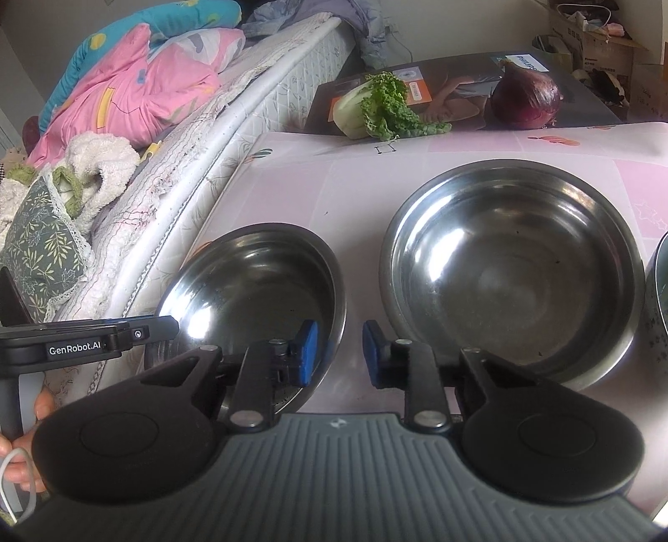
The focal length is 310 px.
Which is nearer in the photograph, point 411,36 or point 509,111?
point 509,111

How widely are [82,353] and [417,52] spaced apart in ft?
5.714

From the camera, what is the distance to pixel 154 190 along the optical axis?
394 mm

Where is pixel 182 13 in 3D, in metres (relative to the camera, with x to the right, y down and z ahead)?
(-0.495, -0.772, 0.672)

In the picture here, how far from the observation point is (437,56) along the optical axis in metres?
1.324

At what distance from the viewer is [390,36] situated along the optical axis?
1303 millimetres

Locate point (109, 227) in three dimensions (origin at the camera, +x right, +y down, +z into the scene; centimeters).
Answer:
(-32.4, -4.1, 35.5)

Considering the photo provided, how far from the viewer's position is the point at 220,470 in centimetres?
4.1

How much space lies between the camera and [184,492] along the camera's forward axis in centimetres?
3.4

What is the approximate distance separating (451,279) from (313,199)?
16.9cm

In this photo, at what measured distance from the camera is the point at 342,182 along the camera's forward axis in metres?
0.318

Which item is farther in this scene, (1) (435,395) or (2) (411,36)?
(2) (411,36)

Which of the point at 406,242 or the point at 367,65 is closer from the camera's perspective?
the point at 406,242

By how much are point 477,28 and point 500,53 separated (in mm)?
974

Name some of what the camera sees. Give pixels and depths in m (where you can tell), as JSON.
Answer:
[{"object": "table", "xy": [359, 188], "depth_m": 0.302}, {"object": "white cable", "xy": [17, 488]}]

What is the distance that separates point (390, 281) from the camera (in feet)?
0.585

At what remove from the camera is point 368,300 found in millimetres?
227

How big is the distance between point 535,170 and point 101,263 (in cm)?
46.8
